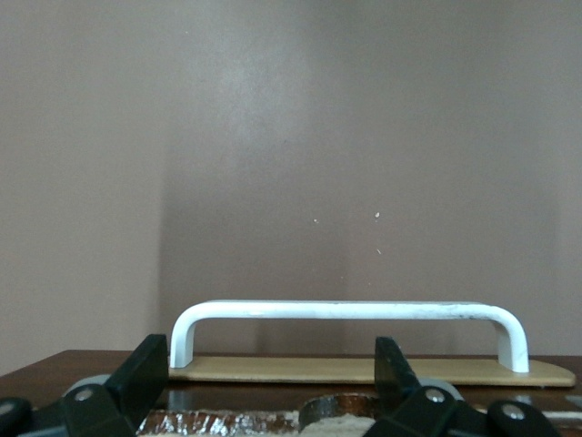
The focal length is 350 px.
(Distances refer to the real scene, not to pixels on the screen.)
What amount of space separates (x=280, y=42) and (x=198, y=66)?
0.256 feet

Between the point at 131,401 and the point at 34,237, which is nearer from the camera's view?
the point at 131,401

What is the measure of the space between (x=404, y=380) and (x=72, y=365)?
0.18 m

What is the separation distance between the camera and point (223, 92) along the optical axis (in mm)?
321

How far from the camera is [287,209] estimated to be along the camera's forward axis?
31.7 cm

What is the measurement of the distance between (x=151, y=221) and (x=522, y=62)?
0.36 metres

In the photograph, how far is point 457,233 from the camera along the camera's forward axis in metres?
0.31

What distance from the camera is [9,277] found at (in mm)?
322

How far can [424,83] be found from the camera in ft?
1.04

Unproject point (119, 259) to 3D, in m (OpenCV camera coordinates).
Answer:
(-0.159, 0.033, 0.320)

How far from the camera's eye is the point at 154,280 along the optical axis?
0.32 metres

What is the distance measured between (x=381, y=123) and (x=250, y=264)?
17.3 centimetres

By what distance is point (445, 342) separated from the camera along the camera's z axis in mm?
311

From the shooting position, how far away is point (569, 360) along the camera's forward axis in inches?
7.84

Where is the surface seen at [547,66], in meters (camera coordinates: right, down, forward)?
(0.228, -0.139, 0.313)

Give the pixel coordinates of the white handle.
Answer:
[346,309]
